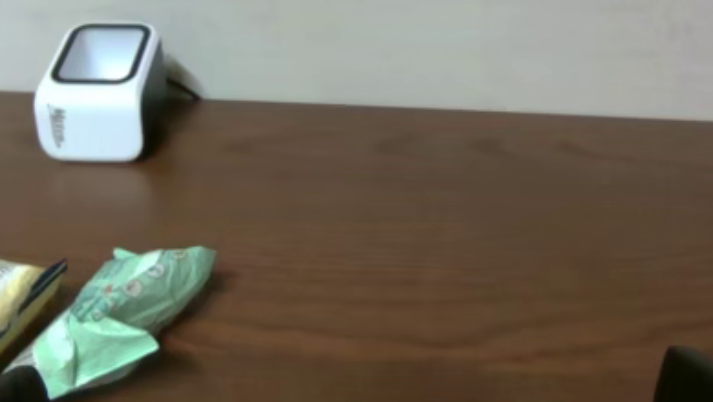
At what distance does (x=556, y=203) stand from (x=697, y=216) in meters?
0.10

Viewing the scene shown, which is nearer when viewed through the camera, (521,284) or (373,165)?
(521,284)

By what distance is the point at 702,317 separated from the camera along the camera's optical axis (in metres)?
0.35

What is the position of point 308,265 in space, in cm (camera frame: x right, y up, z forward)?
(-3.2, -4.2, 38.4)

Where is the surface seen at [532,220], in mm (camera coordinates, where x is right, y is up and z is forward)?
(128, -14, 435)

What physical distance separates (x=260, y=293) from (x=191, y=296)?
0.05m

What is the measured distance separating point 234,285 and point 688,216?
334mm

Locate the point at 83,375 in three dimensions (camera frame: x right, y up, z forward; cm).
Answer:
(-12.2, -7.8, 26.1)

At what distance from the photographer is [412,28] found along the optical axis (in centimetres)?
55.0

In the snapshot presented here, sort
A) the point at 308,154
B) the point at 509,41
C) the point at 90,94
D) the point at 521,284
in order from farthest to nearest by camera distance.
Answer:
the point at 509,41 → the point at 308,154 → the point at 90,94 → the point at 521,284

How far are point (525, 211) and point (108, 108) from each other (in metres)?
0.33

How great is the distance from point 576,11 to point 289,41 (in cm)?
26.3

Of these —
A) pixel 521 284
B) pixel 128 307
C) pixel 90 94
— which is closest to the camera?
pixel 128 307

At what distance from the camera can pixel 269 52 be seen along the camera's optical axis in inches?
22.46

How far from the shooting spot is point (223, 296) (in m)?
0.36

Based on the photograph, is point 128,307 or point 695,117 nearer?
point 128,307

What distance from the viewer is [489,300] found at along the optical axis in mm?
362

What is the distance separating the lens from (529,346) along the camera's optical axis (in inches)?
13.03

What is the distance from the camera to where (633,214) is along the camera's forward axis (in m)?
0.45

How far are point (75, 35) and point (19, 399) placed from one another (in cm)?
49.2

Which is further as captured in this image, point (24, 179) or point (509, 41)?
point (509, 41)

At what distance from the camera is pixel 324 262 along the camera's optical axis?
38.8cm

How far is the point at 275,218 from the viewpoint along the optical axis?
42.7 cm
